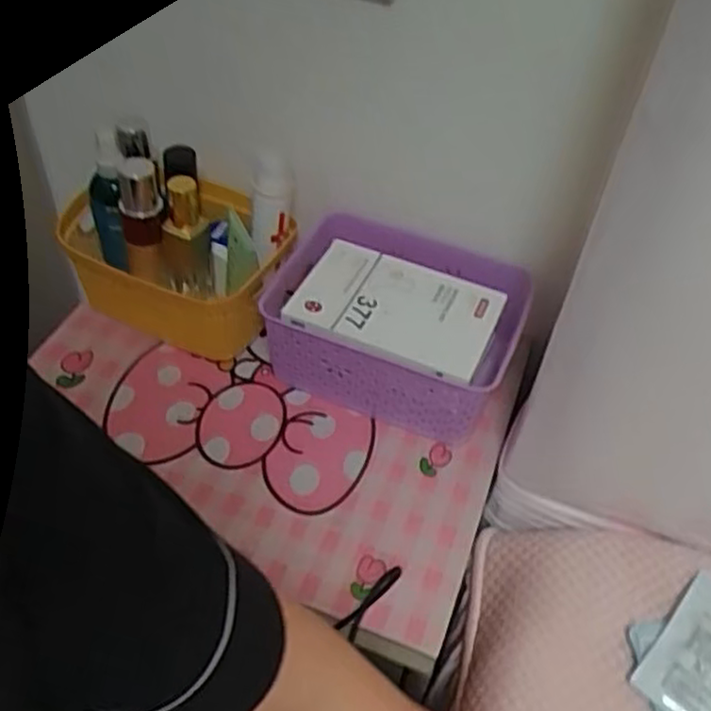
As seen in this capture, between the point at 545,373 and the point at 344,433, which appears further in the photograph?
the point at 344,433

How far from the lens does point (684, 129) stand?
419 mm

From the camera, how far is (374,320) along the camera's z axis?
71.2 centimetres

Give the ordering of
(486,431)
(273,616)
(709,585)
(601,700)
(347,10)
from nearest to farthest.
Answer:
(273,616)
(601,700)
(709,585)
(347,10)
(486,431)

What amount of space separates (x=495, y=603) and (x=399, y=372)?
221mm

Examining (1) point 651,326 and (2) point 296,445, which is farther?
(2) point 296,445

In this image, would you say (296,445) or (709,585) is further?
(296,445)

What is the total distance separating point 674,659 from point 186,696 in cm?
40.3

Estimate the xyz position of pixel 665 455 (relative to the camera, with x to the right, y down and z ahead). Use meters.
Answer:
(0.261, 0.085, 0.620)

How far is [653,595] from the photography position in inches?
24.09

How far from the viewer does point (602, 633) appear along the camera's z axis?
0.585 metres

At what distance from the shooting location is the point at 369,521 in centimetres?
67.3

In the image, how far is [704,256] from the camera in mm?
493

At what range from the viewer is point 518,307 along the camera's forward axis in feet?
2.491

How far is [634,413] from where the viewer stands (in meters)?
0.619

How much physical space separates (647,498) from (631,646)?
0.429 ft

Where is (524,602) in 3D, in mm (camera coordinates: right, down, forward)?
(143, 209, 624)

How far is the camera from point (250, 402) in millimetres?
763

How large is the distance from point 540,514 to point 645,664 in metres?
0.182

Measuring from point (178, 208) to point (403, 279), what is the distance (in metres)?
0.241

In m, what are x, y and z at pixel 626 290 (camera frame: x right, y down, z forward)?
(0.204, -0.049, 0.554)

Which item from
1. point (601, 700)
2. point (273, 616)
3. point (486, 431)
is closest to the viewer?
point (273, 616)

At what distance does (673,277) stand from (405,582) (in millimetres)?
327
